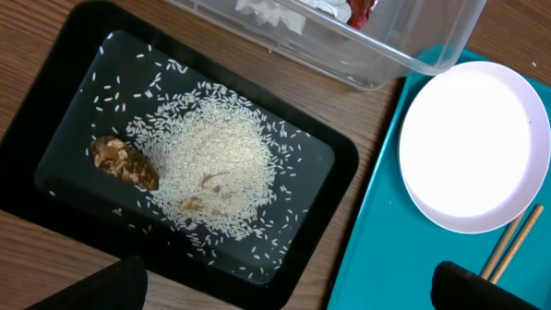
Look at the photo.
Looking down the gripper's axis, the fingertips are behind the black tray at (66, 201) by 6.4 in.
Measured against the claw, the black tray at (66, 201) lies left.
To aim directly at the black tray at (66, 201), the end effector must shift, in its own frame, down.
